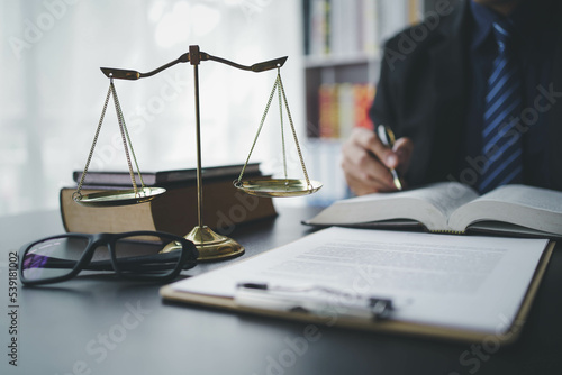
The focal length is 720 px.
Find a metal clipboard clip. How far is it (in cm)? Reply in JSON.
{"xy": [311, 301], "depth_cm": 40.5}
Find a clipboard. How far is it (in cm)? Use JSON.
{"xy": [375, 322], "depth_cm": 39.3}
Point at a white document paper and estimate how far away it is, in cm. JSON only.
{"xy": [398, 274], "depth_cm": 46.0}
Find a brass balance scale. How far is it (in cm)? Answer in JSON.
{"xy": [248, 186], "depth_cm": 55.7}
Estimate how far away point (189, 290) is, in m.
0.445
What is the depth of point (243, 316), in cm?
42.6
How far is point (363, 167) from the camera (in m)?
0.773
